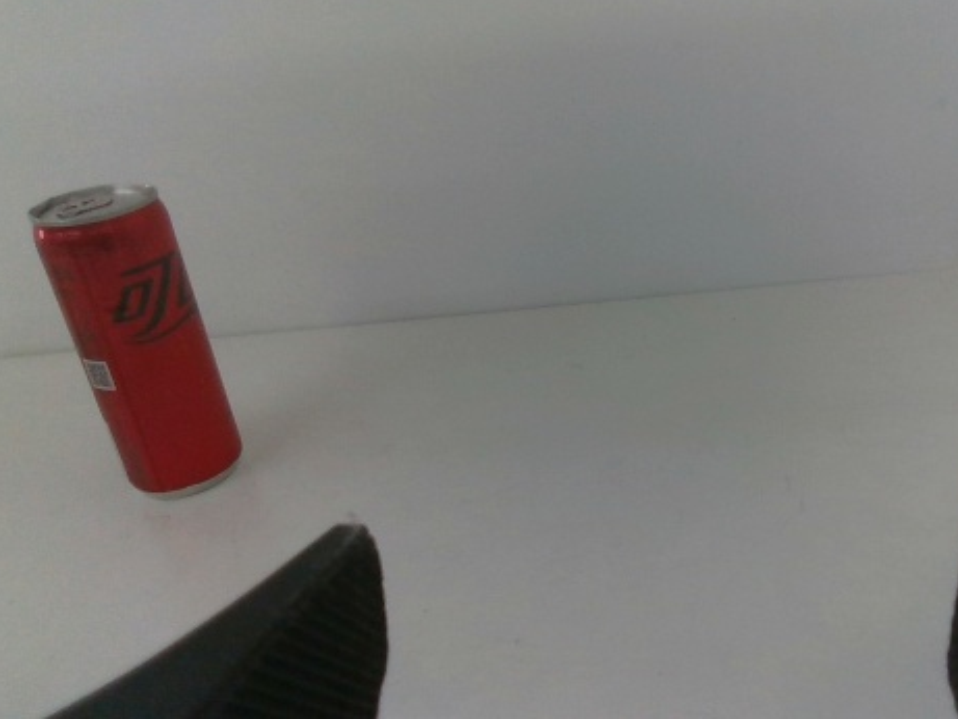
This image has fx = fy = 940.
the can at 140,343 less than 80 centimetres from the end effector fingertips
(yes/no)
Yes
